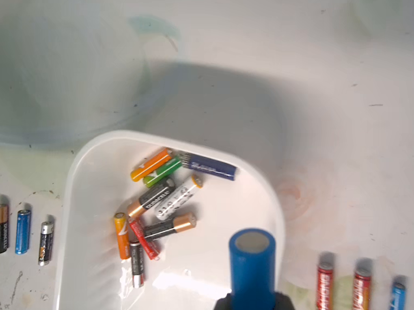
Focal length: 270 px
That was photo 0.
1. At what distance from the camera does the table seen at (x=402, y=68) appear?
around 19.4 cm
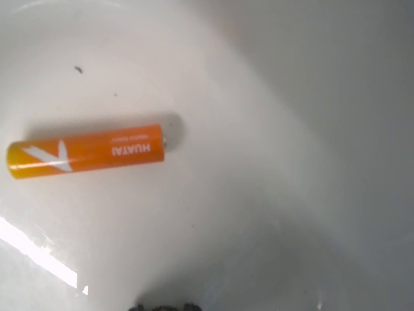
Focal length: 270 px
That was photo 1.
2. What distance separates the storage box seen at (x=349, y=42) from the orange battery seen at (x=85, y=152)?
around 8.3 cm
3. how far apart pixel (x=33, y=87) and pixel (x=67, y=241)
around 4.6 cm
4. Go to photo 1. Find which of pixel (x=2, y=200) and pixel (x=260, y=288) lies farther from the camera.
pixel (x=260, y=288)
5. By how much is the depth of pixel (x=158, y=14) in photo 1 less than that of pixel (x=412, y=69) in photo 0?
11.8 cm
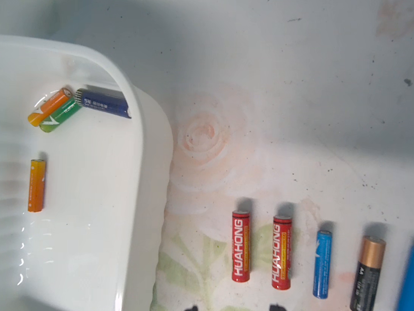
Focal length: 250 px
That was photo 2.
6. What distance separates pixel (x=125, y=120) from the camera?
around 21.7 cm
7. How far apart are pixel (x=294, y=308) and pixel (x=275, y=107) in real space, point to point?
around 13.9 cm
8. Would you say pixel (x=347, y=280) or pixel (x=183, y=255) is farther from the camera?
pixel (x=183, y=255)
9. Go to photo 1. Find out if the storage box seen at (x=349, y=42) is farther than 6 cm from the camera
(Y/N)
Y
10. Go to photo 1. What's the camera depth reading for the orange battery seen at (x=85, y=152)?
around 6.7 cm
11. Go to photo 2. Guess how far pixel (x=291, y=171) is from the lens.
around 17.9 cm
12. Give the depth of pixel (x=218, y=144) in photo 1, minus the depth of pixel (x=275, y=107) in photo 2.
-9.7 cm
